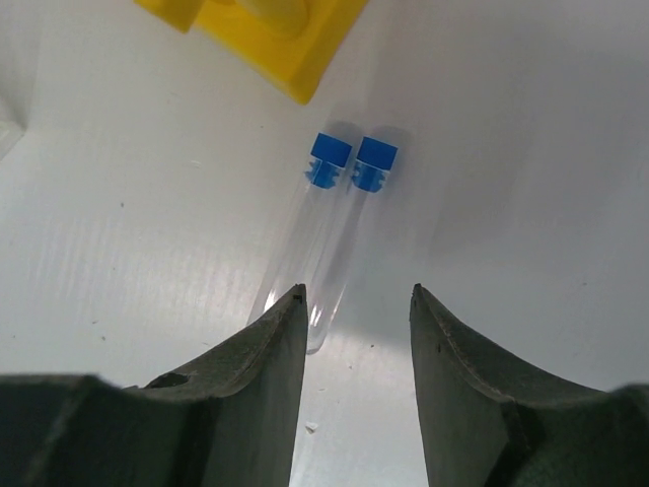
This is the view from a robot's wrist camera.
Please estimate the fingertips' distance from the blue-capped tube seen at 376,154. Measure in inches. -> 1.9 inches
